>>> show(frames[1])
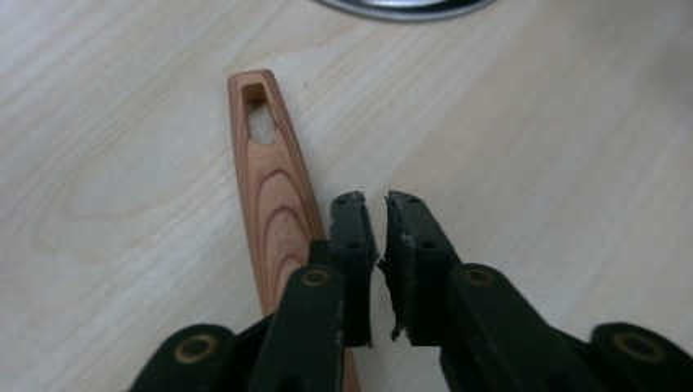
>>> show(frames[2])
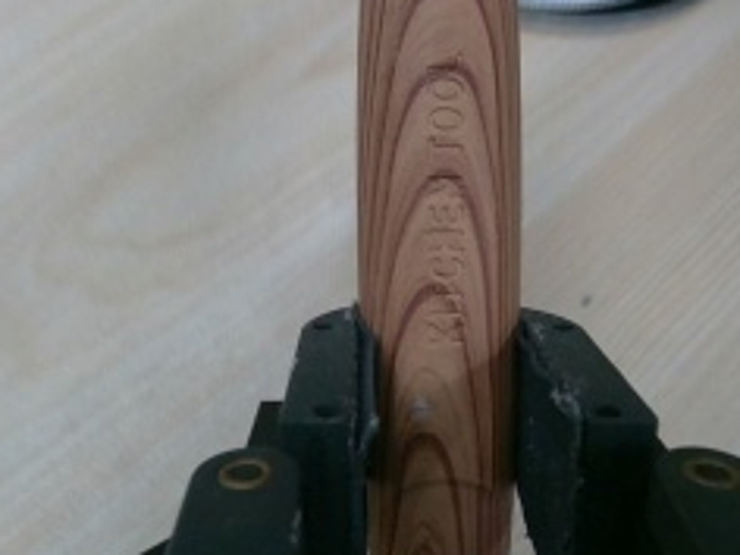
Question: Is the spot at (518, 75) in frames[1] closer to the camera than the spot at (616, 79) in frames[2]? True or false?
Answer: True.

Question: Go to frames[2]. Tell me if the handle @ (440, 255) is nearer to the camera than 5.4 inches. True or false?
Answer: True.

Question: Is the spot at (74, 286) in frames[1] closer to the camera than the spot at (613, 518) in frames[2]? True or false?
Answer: False.

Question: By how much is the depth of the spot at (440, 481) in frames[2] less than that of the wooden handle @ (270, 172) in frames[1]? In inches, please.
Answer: 0.9 inches.

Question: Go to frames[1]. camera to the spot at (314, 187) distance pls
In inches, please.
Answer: 5.0 inches.

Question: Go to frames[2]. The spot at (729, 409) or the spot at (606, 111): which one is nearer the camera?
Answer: The spot at (729, 409).

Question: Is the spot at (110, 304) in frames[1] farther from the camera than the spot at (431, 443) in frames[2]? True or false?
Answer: True.

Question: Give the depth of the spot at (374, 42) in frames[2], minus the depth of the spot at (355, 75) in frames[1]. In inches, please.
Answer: -2.0 inches.

